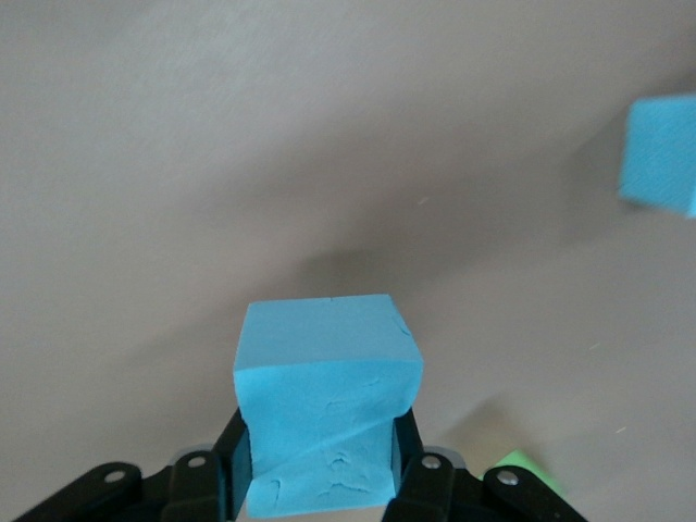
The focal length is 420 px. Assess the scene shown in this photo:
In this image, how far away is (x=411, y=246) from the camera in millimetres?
282

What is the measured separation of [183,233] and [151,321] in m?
0.068

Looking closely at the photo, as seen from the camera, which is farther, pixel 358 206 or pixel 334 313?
pixel 358 206

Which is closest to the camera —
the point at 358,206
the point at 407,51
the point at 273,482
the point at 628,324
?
the point at 273,482

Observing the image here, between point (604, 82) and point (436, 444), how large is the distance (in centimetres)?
29.0

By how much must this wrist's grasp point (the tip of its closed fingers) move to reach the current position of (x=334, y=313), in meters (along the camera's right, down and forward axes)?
(0.004, -0.043, 0.004)

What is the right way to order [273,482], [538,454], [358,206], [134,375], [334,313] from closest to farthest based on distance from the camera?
[273,482] → [334,313] → [358,206] → [134,375] → [538,454]

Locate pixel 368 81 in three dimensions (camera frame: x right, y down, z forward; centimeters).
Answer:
(1.0, -10.7, 24.3)

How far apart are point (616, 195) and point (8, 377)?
0.435 meters

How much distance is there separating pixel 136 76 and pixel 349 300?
0.175 meters

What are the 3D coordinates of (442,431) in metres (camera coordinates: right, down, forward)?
(0.074, 0.136, 0.345)

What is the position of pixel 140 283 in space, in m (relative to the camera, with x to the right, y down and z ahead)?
(-0.137, 0.011, 0.273)

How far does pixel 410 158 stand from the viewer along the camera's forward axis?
0.261 metres

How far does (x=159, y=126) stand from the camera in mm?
241

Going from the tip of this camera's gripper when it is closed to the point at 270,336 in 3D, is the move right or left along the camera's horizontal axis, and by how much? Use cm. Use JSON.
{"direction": "left", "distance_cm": 1.8}

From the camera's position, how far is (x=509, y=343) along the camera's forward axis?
0.319 m

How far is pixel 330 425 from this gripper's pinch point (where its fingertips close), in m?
0.031

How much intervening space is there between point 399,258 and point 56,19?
23.3 centimetres

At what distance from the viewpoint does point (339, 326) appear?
0.155m

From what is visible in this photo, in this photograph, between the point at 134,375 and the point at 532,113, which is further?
the point at 134,375

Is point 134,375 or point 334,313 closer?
point 334,313

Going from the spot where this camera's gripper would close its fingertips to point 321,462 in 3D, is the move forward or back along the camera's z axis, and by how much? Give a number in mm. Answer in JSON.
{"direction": "back", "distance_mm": 25}

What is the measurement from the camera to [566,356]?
329 millimetres

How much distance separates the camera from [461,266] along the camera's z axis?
0.292m

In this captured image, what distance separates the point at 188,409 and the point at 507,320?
0.246 meters

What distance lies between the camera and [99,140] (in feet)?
0.787

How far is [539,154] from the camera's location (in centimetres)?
26.8
